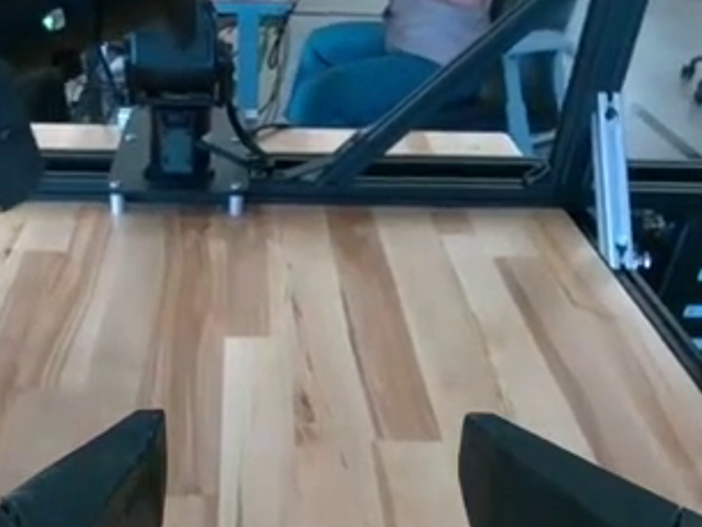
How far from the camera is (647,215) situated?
74.0 centimetres

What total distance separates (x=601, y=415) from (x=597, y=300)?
139 millimetres

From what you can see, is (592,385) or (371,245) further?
(371,245)

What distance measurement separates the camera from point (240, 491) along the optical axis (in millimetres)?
395

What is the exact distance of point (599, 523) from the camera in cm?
7.4

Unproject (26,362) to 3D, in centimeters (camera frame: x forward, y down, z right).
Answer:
(46.5, 6.5, -21.4)

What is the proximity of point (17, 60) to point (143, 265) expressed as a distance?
330 millimetres

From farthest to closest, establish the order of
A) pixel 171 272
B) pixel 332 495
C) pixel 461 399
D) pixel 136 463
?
pixel 171 272 → pixel 461 399 → pixel 332 495 → pixel 136 463

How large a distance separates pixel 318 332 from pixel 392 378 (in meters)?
0.068

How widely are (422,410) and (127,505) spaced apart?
0.401m

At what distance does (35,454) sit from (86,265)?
0.203 metres

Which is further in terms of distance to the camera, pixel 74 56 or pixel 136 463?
pixel 74 56

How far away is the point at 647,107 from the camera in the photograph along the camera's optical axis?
3513mm

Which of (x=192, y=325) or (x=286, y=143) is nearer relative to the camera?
(x=192, y=325)

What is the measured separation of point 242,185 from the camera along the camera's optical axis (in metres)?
0.666

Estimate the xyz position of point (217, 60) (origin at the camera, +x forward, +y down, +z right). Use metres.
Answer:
(0.623, -0.167, -0.113)

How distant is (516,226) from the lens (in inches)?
27.19

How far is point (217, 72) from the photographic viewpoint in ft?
2.055

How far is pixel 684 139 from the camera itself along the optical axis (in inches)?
126.85

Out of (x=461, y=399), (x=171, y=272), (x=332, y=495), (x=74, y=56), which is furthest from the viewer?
(x=171, y=272)

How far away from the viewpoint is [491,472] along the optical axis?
0.318ft

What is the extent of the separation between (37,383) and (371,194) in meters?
0.356

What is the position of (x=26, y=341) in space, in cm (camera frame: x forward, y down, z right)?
(48.4, 5.3, -22.2)
